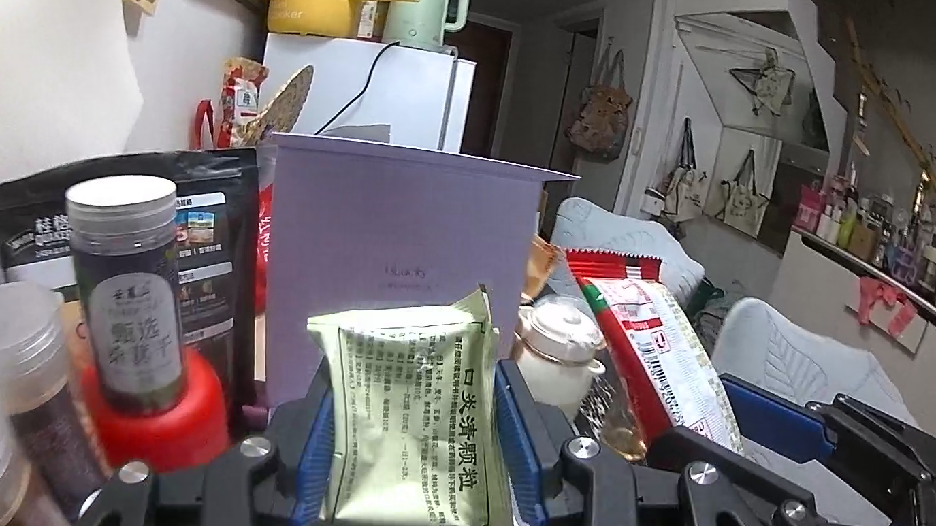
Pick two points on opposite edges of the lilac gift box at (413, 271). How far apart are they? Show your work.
True size ~ 21.6 cm
Opposite edges: (268, 269), (523, 274)
Size in pixels = sqrt((523 - 268)**2 + (274 - 269)**2) = 255 px
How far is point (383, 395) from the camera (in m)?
0.10
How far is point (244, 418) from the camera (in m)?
0.36
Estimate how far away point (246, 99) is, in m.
0.71
